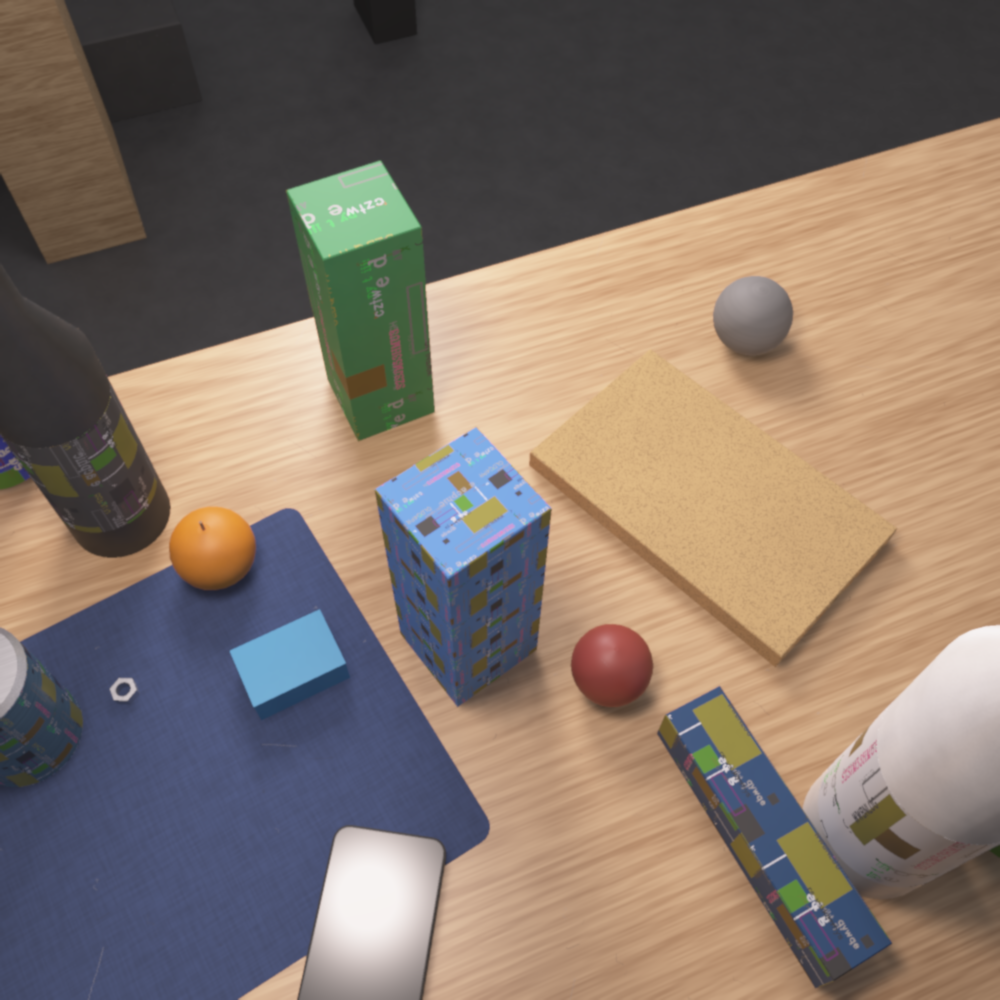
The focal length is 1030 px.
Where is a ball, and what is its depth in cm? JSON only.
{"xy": [753, 315], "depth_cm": 83.8}
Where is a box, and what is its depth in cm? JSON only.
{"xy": [713, 503], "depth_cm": 79.0}
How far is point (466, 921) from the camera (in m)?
0.653
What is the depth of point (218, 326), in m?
2.044
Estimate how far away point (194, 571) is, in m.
0.730
